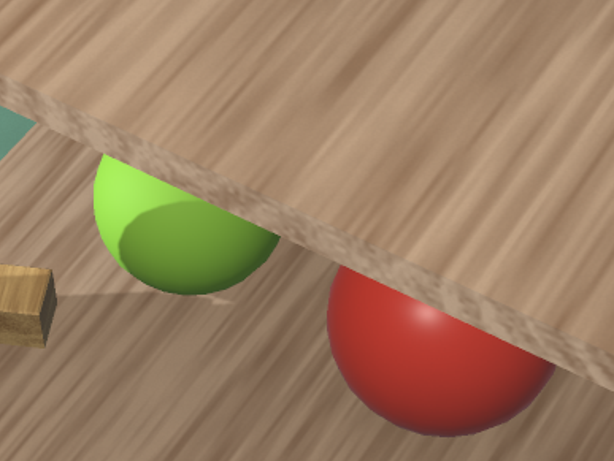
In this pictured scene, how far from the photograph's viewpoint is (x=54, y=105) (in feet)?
1.40

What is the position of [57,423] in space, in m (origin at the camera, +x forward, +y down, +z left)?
(0.618, 0.066, 0.085)

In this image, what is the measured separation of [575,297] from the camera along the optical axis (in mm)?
387

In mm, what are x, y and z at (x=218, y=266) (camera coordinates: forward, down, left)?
(620, 12, 30)

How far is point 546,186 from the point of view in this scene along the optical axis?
0.41 m

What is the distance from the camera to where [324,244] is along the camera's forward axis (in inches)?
15.97

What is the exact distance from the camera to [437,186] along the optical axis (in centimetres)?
40.7

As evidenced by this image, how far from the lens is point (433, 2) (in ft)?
1.46

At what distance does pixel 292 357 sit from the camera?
63.7 cm

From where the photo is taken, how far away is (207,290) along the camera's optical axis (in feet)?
2.07

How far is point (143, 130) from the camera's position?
0.42m
